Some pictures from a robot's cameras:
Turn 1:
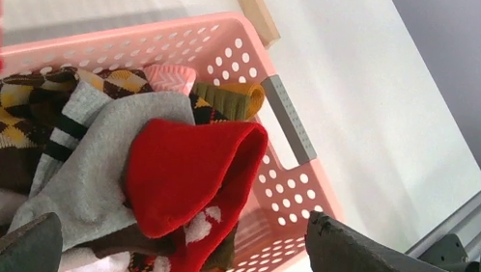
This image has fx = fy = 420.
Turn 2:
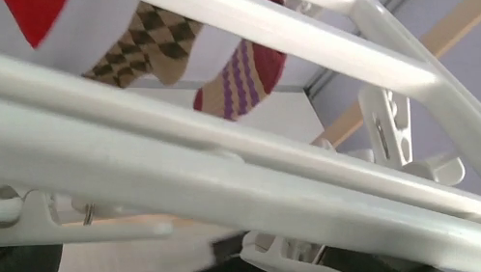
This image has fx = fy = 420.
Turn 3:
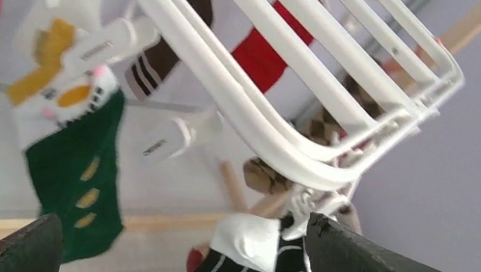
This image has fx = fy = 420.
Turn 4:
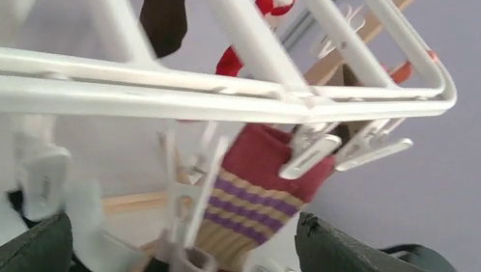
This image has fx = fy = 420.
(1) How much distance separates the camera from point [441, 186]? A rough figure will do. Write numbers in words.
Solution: Eighty centimetres.
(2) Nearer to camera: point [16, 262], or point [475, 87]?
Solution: Point [16, 262].
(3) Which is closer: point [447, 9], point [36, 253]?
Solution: Point [36, 253].
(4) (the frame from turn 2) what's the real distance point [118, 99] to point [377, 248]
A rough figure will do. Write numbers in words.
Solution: Six centimetres.
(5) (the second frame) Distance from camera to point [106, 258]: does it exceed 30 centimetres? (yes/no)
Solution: Yes.
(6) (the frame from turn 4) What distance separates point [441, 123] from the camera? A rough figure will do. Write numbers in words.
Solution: Eighty centimetres.
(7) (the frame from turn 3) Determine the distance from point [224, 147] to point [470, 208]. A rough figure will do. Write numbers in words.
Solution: Forty-nine centimetres.
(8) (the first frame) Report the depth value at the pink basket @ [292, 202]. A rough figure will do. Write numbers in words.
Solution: Thirty-eight centimetres.
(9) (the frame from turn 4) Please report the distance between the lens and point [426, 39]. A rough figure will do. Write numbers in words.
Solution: Eighty-two centimetres.
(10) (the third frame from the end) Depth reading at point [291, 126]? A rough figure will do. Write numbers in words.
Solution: Ninety-three centimetres.
